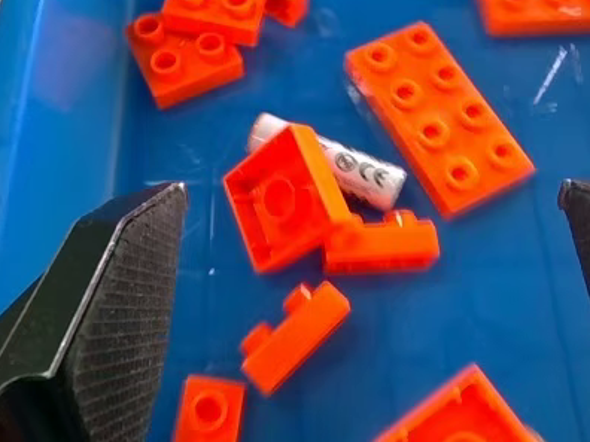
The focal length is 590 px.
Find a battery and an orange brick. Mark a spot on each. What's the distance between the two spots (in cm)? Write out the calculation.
Battery: pixel (370, 179), depth ≈ 17.0 cm
Orange brick: pixel (465, 159), depth ≈ 17.4 cm
Offset across the image ≈ 3.0 cm
Depth offset = 17.4 - 17.0 = 0.4 cm
Total distance = sqrt(offset across the image^2 + depth offset^2) = sqrt(3.0^2 + 0.4^2) = 3.0 cm
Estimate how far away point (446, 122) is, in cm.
18.3
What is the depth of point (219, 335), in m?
0.161
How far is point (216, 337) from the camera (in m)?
0.161
